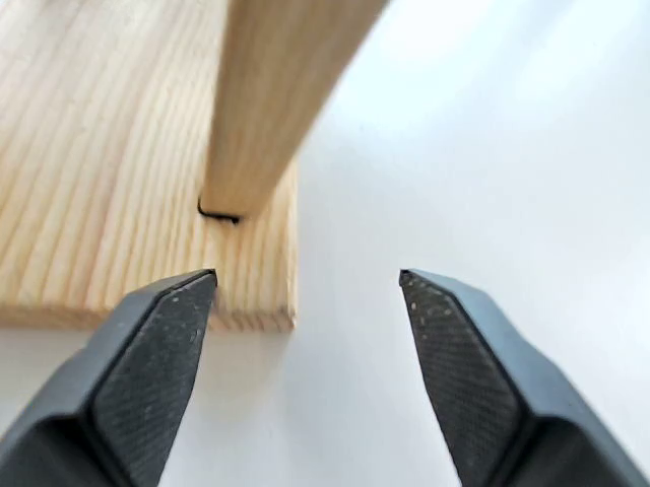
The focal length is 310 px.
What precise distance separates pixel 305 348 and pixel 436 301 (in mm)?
54

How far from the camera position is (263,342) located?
111mm

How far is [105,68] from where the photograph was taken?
0.464 feet

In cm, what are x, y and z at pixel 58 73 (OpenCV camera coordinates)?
(-11.7, -8.4, 13.6)

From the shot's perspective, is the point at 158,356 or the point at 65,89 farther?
the point at 65,89

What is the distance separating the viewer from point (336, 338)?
0.375 ft

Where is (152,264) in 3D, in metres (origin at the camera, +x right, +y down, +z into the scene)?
(-0.059, 0.001, 0.108)

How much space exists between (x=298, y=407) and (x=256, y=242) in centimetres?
6.0

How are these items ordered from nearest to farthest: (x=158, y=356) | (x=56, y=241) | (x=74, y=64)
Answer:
(x=158, y=356), (x=56, y=241), (x=74, y=64)

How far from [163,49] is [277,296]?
0.463 ft

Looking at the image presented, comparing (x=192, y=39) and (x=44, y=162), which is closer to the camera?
(x=44, y=162)

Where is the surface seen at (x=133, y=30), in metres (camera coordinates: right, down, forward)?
(-0.095, -0.117, 0.155)

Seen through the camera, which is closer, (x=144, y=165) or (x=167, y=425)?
(x=167, y=425)

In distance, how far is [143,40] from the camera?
0.504 feet

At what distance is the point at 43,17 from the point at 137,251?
0.477ft

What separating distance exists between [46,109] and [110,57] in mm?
41

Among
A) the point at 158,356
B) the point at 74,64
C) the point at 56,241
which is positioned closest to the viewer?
the point at 158,356

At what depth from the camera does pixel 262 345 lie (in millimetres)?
111

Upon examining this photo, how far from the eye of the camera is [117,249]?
108mm

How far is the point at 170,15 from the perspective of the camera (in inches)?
6.48

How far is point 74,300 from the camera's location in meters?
0.099

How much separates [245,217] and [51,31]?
14.1 cm

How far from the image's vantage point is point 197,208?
0.393 feet
